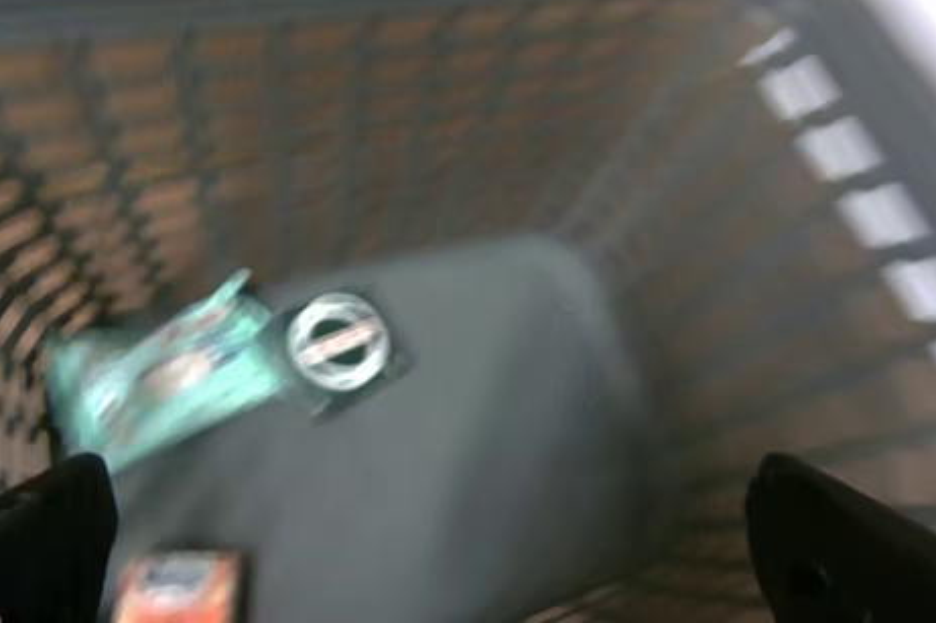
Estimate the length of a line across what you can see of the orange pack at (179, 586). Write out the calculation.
Actual span ≈ 6.0 cm
Edges: (122, 586), (242, 586)
Apparent span = 242 - 122 = 120 px
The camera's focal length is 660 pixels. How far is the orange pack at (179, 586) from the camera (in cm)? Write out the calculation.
Depth = focal length × actual span / apparent span = 660 × 6.0 / 120 = 33.0 cm
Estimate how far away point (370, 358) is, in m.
0.396
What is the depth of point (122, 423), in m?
0.350
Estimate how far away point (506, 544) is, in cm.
38.7
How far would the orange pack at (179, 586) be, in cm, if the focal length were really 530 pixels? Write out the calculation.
Depth = focal length × actual span / apparent span = 530 × 6.0 / 120 = 26.5 cm
